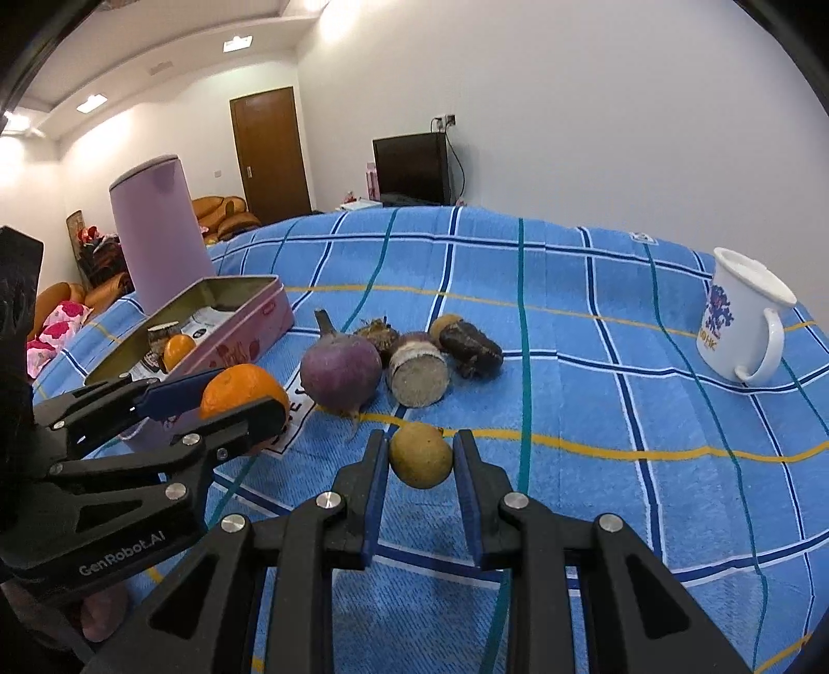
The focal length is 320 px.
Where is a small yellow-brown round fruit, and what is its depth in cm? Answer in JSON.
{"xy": [421, 455], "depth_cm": 11.0}
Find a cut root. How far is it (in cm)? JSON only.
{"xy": [418, 374], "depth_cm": 18.8}
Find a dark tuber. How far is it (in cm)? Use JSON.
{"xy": [474, 347], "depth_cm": 19.6}
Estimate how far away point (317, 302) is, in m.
0.32
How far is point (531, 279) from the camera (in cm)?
30.3
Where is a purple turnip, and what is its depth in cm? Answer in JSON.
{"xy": [340, 367], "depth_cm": 17.7}
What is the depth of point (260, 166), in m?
3.24
